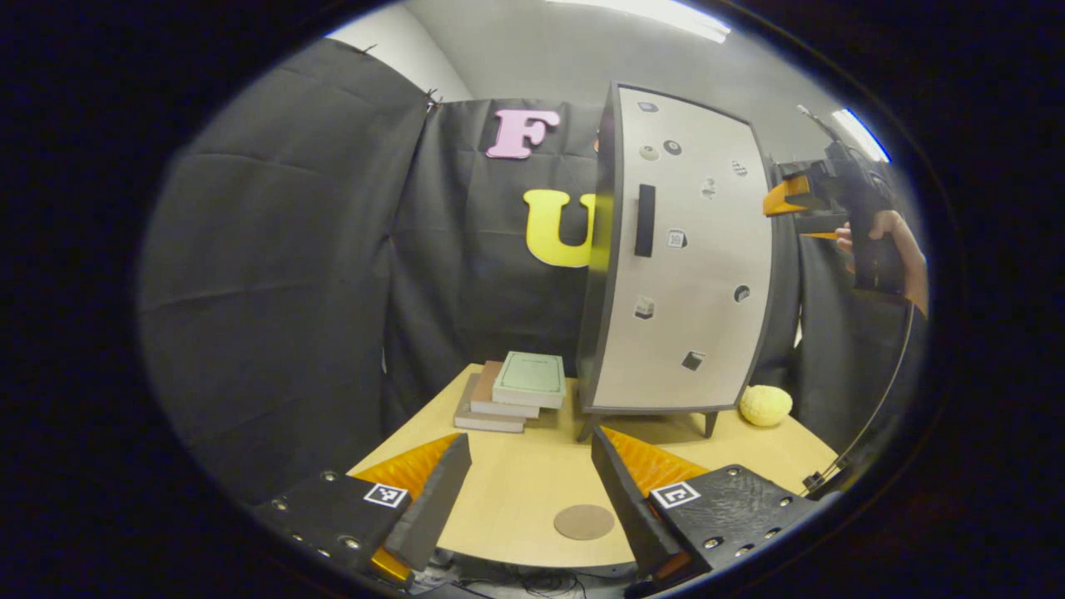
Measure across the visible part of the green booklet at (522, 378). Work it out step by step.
True size ≈ 17.9 cm
Edge pixels: (498, 376), (565, 383)
Size in pixels = sqrt((565 - 498)^2 + (383 - 376)^2) = 67 px
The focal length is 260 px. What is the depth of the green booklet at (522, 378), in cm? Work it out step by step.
Depth = focal length * true size / size in pixels = 260 * 17.9 / 67 = 69.5 cm
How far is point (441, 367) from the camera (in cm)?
100.5
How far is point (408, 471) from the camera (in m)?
0.090
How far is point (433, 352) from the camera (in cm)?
99.7
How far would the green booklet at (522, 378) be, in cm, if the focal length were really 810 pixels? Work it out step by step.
Depth = focal length * true size / size in pixels = 810 * 17.9 / 67 = 216.4 cm
